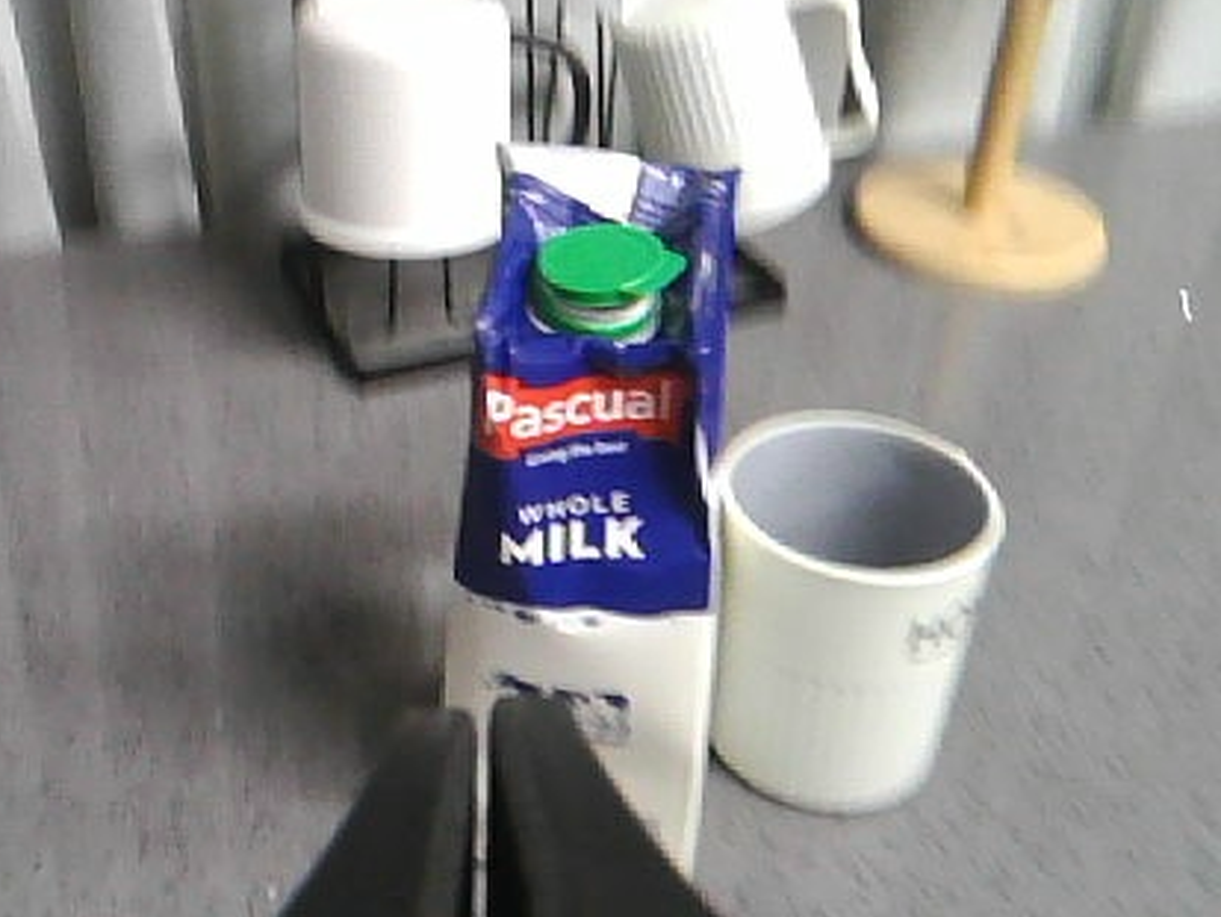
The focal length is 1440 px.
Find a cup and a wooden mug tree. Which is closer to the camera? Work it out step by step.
Cup: pixel (862, 526), depth ≈ 48.3 cm
Wooden mug tree: pixel (986, 222), depth ≈ 76.6 cm
Depths: 48.3 < 76.6
Closer to the camera: cup
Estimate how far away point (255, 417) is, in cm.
61.7
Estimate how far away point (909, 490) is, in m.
0.47
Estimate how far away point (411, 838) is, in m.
0.09
